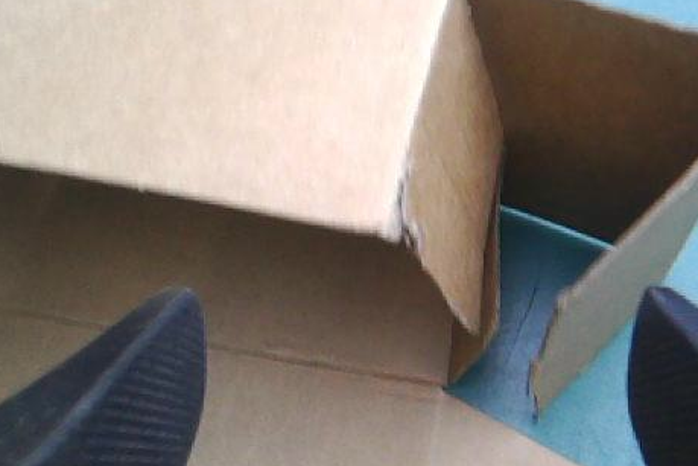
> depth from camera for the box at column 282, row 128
It's roughly 21.9cm from the lens.
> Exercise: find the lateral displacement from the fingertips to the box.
About 3.7cm left, I think.
